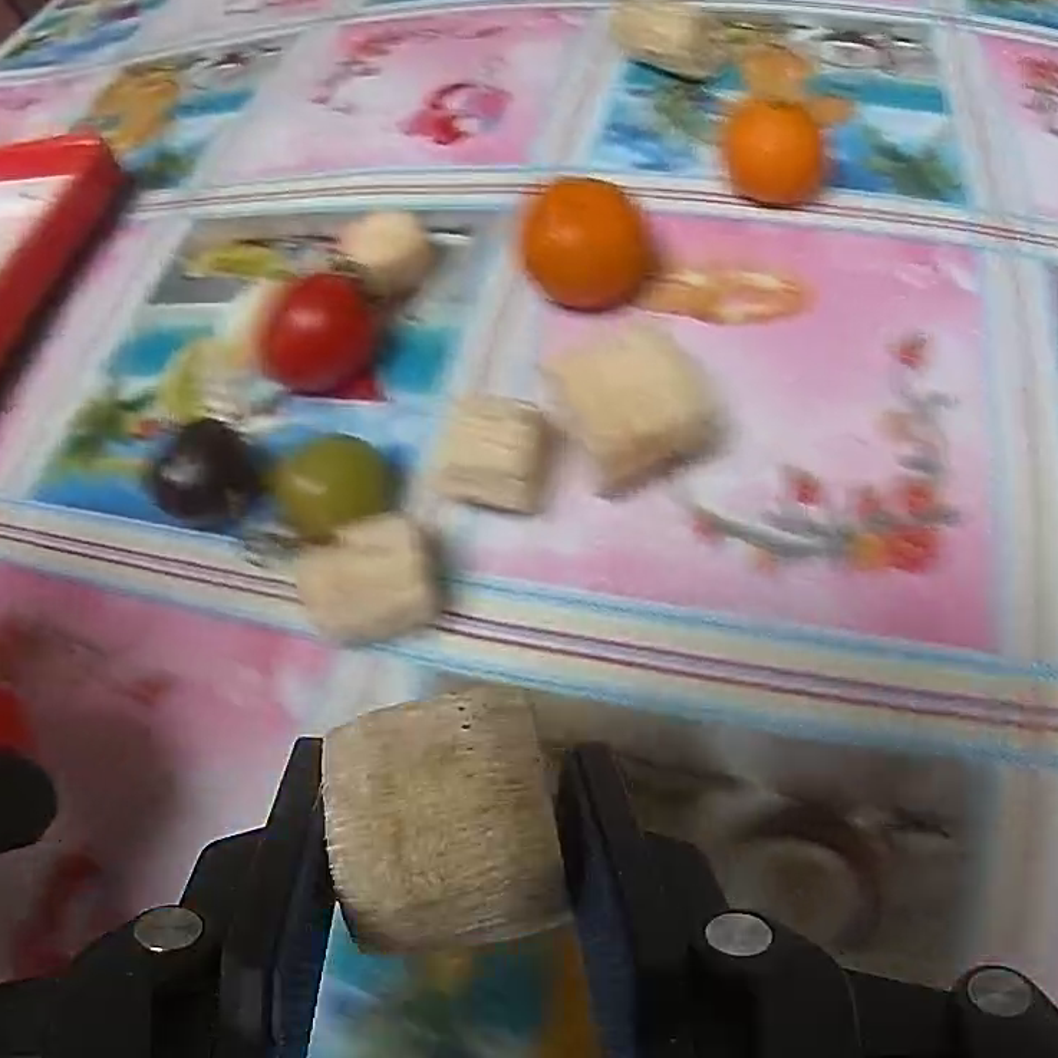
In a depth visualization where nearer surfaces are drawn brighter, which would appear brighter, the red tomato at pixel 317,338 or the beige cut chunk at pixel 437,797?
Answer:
the beige cut chunk
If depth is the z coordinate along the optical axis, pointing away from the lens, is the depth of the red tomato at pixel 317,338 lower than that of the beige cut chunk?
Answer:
no
